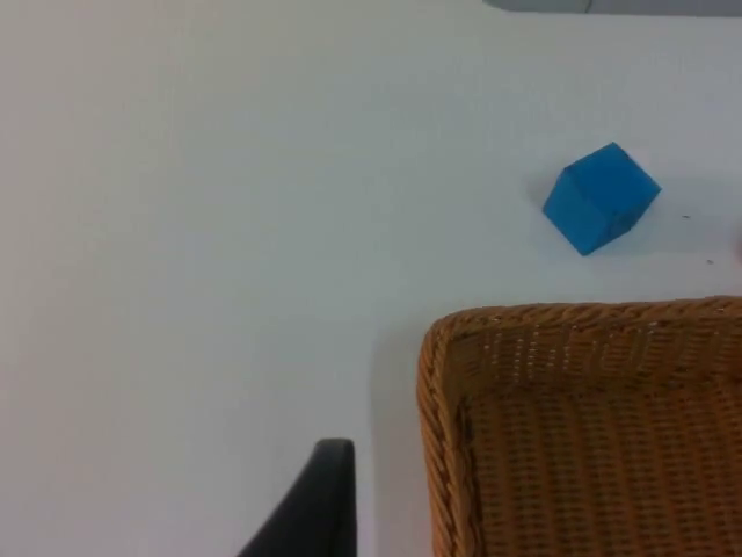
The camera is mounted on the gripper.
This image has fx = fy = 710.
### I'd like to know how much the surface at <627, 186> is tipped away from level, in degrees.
1 degree

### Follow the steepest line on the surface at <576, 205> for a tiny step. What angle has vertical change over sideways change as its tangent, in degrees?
90 degrees

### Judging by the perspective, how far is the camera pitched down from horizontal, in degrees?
58 degrees

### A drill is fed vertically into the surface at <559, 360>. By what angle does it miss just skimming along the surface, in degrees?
19 degrees

